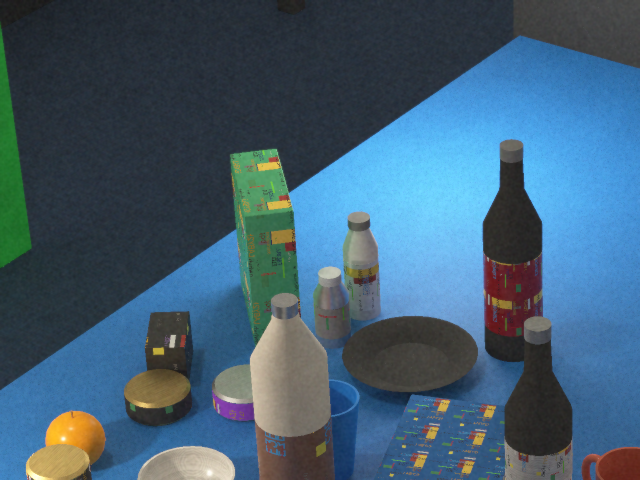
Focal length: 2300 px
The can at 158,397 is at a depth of 2.90 m.
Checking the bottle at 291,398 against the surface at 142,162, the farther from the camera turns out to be the surface at 142,162.
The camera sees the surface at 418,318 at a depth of 3.05 m.
